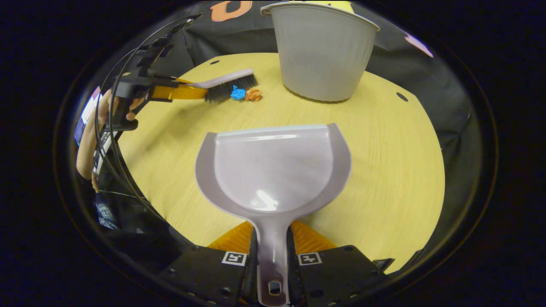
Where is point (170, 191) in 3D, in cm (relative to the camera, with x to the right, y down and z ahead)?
(-15.0, 4.3, 17.0)

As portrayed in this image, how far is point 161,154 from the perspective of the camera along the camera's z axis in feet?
0.655

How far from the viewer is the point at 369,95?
0.671 ft

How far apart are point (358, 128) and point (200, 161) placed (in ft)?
0.733

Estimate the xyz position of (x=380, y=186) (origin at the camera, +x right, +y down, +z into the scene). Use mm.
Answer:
(143, 29, 138)

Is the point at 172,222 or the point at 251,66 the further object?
the point at 251,66

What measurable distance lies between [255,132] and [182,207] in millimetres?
154

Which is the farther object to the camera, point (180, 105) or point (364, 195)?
point (180, 105)

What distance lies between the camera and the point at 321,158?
0.157 m

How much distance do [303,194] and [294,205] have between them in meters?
0.016

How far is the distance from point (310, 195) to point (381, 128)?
0.181 metres

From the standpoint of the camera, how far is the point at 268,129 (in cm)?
17.2

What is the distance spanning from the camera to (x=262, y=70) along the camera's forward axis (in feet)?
0.878

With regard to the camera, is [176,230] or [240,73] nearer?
[176,230]

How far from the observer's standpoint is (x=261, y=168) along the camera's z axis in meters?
0.161

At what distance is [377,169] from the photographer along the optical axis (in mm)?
148

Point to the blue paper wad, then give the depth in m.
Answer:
(238,92), 0.214 m

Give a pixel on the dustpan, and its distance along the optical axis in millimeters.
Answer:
[273,170], 158 millimeters

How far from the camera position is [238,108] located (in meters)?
0.217
